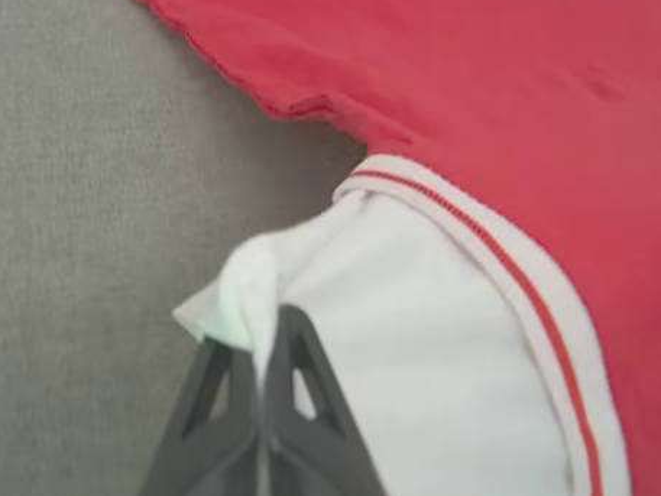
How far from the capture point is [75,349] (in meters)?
0.22

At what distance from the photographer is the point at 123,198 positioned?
253mm

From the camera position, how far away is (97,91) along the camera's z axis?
0.28 metres

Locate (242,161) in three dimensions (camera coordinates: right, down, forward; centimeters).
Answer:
(-3.4, -3.4, 27.0)

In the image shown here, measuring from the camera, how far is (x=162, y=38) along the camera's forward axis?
1.000 ft

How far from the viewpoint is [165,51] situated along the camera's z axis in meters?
0.30

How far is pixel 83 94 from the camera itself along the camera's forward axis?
278mm

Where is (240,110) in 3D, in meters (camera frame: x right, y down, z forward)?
(-0.037, -0.056, 0.285)

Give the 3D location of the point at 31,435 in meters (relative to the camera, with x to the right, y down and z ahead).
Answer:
(-0.087, 0.055, 0.203)

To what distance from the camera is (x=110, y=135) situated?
268 millimetres

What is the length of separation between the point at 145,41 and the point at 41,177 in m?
0.09

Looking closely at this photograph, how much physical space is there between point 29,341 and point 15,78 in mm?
122

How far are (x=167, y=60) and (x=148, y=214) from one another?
0.08m

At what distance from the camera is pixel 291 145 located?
278 millimetres

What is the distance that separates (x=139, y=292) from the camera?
233mm
